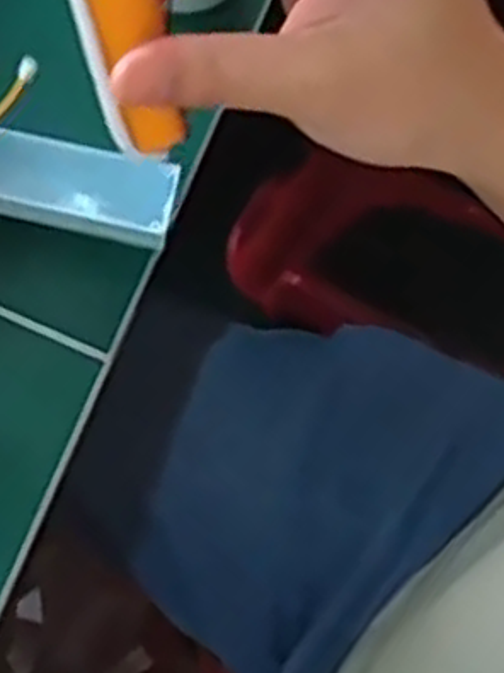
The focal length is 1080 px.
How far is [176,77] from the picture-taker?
29.1cm

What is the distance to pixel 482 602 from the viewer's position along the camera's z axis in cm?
44.1

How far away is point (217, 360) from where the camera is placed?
1.870ft

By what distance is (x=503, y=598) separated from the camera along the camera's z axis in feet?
1.392

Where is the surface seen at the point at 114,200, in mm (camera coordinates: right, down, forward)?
(-52, -52, 406)

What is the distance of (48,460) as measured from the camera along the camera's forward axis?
397 millimetres

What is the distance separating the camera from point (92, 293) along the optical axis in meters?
0.402

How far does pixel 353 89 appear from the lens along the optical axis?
306mm

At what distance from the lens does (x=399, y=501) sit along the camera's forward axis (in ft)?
1.930

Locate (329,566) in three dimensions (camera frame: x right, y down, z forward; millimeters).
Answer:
(38, 115, 575)

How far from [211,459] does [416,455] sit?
0.373 feet

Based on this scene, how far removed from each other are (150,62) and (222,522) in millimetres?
328

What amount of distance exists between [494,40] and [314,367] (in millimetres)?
296

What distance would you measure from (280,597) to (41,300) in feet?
0.804

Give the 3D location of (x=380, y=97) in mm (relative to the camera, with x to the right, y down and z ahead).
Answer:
(37, -69, 311)

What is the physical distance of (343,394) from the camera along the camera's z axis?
1.947 feet
